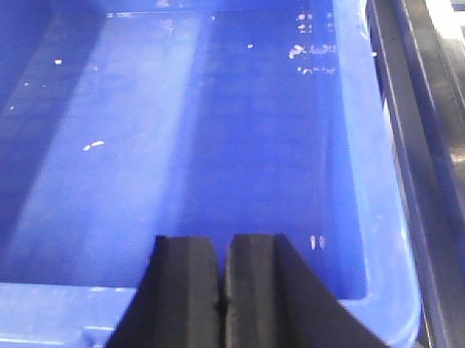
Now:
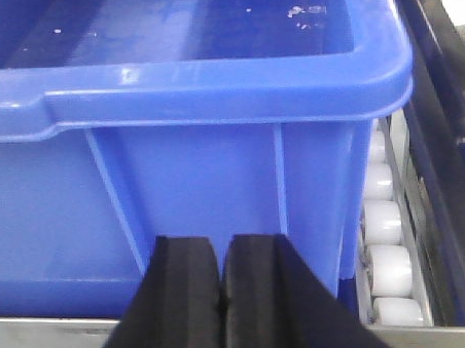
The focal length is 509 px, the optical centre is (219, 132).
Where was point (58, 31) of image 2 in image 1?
[58, 62]
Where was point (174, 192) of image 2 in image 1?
out of view
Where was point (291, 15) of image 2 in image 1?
[292, 56]
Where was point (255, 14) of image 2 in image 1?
[256, 53]
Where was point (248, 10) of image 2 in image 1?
[249, 47]
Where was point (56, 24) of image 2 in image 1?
[56, 52]
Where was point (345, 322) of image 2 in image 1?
on the gripper
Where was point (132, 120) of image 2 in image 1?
out of view
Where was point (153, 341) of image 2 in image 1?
on the gripper
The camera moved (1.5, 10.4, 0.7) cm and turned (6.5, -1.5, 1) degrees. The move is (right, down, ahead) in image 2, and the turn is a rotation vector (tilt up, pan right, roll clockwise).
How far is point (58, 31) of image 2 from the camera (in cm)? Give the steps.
Match in image 1: (58, 62)
Lens distortion: small
With the camera's turn undone = (58, 62) rotated by (-6.5, 1.5, -1) degrees = (73, 123)
Parallax in y = 123 - 31 = 92 px
Pixels from centre = 123 - 132 = -9 px
Depth = (focal length · move down - pixels from centre · move ahead) / parallax = (509 · 10.4 - (-9) · 0.7) / 92 = (5293.6 - (-6.3)) / 92 = 5299.9 / 92 = 57.6 cm
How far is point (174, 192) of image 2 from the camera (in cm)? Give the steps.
Match in image 1: out of view, so can't triangulate
Estimated depth ≈ 20.9 cm
